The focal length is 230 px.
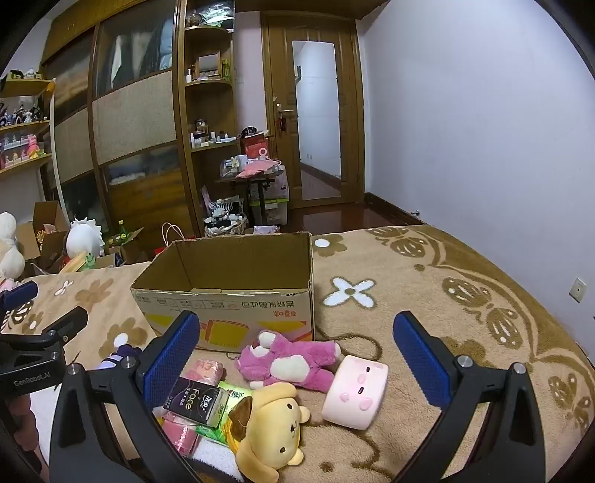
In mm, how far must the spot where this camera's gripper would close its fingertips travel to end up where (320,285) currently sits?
283

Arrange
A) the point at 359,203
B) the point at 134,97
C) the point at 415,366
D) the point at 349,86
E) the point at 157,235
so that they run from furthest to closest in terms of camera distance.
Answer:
the point at 359,203, the point at 349,86, the point at 157,235, the point at 134,97, the point at 415,366

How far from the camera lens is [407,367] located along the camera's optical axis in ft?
0.769

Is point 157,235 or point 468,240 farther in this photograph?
point 157,235

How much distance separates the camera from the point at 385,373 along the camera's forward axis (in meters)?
0.192

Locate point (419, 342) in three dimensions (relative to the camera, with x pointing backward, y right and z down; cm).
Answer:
(-7.7, 4.9, 3.8)

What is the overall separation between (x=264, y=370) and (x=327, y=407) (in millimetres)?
83

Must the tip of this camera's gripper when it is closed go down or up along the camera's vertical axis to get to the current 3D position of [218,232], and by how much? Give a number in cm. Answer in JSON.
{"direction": "up", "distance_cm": 12.5}

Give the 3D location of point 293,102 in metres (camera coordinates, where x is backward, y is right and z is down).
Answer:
(-1.722, -0.028, -1.258)

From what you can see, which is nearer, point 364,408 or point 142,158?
point 364,408

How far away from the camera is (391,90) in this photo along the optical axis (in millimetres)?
1443

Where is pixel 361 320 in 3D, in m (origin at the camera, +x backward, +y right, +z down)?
(-0.318, 0.094, 0.109)

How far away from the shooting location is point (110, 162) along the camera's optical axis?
1068 millimetres

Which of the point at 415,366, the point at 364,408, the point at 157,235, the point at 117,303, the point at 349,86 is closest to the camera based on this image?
the point at 415,366

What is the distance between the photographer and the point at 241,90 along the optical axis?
1.553 metres

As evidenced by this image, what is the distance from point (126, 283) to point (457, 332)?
0.685 m

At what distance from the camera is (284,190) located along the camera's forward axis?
1651 mm

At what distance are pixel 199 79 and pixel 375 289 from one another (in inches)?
58.14

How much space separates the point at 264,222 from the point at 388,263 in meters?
1.155

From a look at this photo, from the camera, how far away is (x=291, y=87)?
1.650m

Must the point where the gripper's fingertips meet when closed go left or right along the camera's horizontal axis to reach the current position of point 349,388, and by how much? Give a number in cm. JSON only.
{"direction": "right", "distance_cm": 4.8}

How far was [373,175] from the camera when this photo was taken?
6.898 feet

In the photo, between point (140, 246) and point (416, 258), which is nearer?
point (416, 258)

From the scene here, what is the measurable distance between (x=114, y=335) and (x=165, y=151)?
1338 millimetres

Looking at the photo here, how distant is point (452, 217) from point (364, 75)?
5.150 feet

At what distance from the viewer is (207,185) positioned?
1.524m

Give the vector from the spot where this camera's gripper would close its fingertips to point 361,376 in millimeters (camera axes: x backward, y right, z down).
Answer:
(-62, 61, 90)
